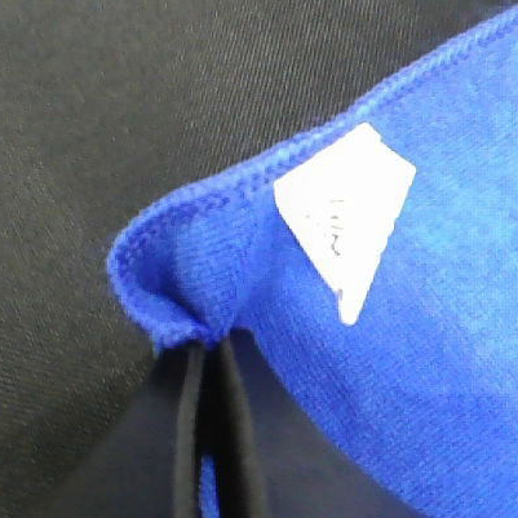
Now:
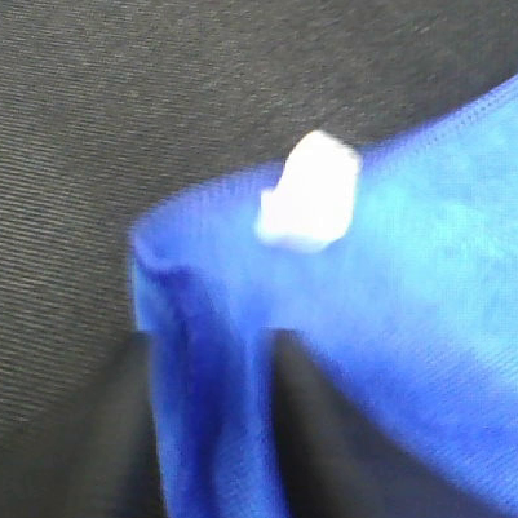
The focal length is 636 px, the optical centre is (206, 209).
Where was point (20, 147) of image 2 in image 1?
[21, 177]
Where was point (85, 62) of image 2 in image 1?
[82, 100]
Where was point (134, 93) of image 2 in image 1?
[126, 130]
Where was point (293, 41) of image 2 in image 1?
[269, 87]
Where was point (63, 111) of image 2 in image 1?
[61, 145]
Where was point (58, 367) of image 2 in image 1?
[56, 377]
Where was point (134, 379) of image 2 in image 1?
on the gripper
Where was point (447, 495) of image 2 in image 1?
on the gripper
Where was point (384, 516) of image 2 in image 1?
on the gripper
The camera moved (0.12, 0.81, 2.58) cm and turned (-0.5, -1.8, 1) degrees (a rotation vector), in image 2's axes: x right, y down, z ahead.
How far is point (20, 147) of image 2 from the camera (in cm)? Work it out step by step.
Same point in image 1: (21, 177)
Lens distortion: small
Corrected for the turn = (21, 177) rotated by (0.5, 1.8, -1) degrees = (42, 175)
Shift in y = 175 - 147 = 28 px
Pixels from centre = 175 - 209 = -34 px
Depth = (focal length * move down - pixels from centre * move ahead) / shift = (636 * 0.81 - (-34) * 2.58) / 28 = (515.16 - (-87.72)) / 28 = 602.88 / 28 = 21.5 cm
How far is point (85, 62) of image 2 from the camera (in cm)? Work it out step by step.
Same point in image 1: (82, 100)
Lens distortion: small
Corrected for the turn = (82, 100) rotated by (0.5, 1.8, -1) degrees = (101, 97)
Shift in y = 97 - 62 = 35 px
Pixels from centre = 97 - 209 = -112 px
Depth = (focal length * move down - pixels from centre * move ahead) / shift = (636 * 0.81 - (-112) * 2.58) / 35 = (515.16 - (-288.96)) / 35 = 804.12 / 35 = 23.0 cm
